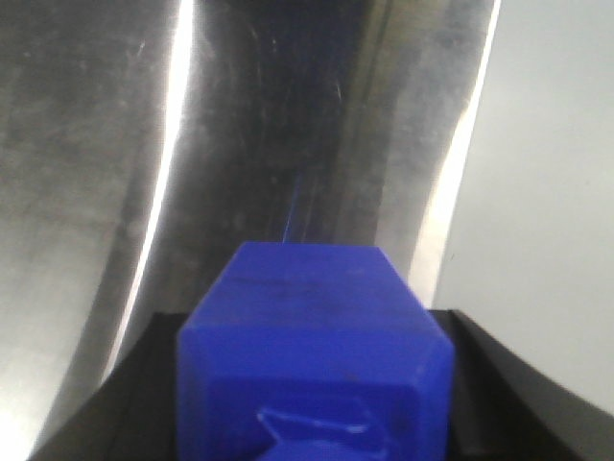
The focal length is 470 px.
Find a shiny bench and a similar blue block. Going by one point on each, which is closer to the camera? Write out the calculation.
Shiny bench: pixel (270, 115), depth ≈ 21.7 cm
Similar blue block: pixel (312, 318), depth ≈ 7.8 cm
Comparison: 7.8 < 21.7
Answer: similar blue block
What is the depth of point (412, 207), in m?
0.22
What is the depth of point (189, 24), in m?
0.22
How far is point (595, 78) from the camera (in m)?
0.94
